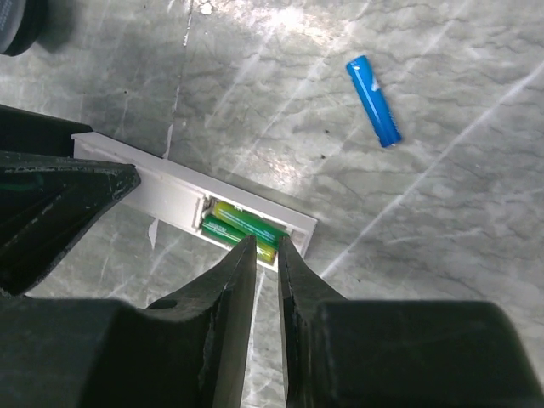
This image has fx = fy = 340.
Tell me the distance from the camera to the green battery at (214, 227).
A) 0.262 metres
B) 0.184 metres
B
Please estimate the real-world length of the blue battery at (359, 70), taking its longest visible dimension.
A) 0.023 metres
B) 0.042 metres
B
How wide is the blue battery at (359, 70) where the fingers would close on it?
0.010 metres
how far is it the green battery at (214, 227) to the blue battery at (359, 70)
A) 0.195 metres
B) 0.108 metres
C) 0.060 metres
B
